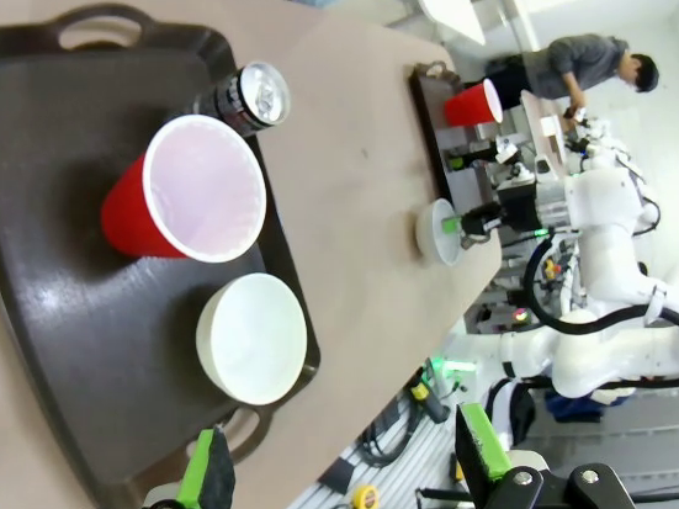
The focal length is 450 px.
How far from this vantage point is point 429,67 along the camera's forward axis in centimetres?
89.8

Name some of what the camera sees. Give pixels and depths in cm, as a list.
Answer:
- dark can [253, 93]: 36.1 cm
- red cup [187, 194]: 34.5 cm

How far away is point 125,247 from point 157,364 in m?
0.102

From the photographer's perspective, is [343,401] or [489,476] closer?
[489,476]

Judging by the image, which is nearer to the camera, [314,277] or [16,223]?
[16,223]

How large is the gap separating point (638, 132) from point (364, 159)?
471.5 cm

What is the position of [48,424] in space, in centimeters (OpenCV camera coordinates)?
(-19.4, 11.4, 23.9)

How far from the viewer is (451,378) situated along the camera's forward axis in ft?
3.521

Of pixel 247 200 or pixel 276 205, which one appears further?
pixel 276 205

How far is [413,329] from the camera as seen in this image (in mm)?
710

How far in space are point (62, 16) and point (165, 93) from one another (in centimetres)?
12.9

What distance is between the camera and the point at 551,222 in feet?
2.195

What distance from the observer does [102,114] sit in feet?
1.060

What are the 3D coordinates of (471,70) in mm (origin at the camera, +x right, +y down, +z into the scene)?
(1535, -2115, 4727)

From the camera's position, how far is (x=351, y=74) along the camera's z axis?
0.654m

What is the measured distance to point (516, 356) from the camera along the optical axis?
1.019 m

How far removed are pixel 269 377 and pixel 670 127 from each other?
510.2cm

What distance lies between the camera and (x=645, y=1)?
307.1cm
